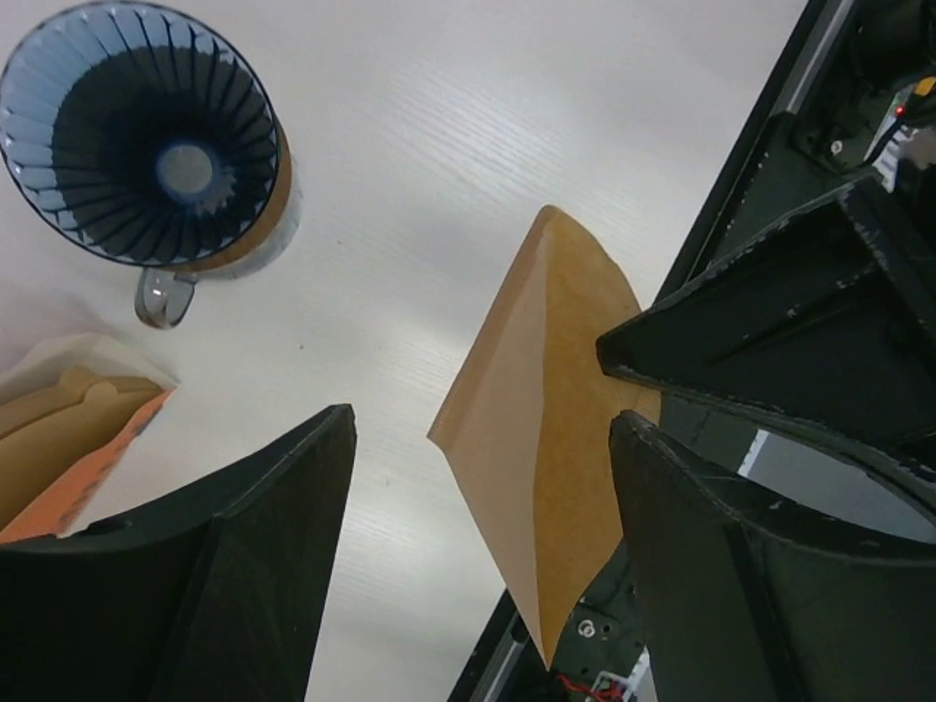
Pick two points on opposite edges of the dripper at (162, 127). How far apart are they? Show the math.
Physical span ≈ 9.5 cm
Endpoints: (57, 232), (239, 52)
Span in the image = √((239 - 57)² + (232 - 52)²) = 256 px
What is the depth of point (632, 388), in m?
0.19
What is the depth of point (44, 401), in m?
0.30
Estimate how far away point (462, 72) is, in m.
0.39
